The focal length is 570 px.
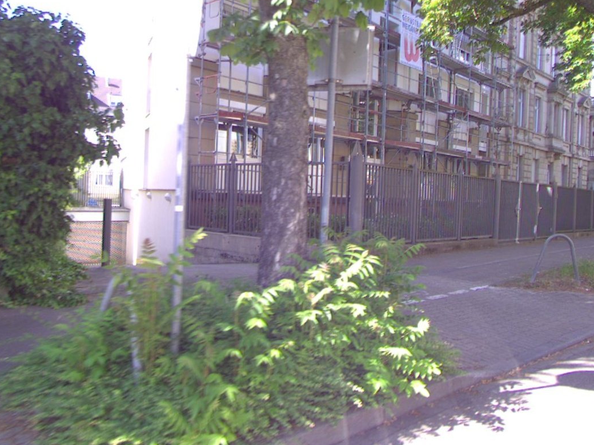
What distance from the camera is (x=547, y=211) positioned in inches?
830

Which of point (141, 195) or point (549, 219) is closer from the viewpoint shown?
point (549, 219)

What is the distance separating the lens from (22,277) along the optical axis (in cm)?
612

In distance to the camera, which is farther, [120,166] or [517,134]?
[517,134]

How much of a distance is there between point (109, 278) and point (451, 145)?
2284cm

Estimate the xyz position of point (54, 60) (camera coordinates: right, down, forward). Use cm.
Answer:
(-249, -160, 555)

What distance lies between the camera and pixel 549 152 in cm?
3926

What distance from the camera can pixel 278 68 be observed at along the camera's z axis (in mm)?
4753

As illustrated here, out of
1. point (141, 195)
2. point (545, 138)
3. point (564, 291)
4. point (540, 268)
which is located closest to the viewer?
point (564, 291)

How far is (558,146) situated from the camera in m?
39.0

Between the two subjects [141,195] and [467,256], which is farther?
[141,195]

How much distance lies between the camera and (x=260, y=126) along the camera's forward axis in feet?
59.5

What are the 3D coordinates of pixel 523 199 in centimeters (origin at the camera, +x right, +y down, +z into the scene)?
(722, -72, 1913)

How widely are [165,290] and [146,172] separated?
56.0ft

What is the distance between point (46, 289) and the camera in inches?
252

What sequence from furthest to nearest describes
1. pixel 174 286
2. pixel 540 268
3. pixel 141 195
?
1. pixel 141 195
2. pixel 540 268
3. pixel 174 286

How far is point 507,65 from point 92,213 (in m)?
24.3

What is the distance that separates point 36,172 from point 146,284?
2.52 meters

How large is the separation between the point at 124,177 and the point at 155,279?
22.8 m

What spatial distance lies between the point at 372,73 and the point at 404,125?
62.6ft

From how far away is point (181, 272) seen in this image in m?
9.12

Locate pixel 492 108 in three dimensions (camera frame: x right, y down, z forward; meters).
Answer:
(10.53, -5.98, 31.93)

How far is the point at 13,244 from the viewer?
5.91 metres
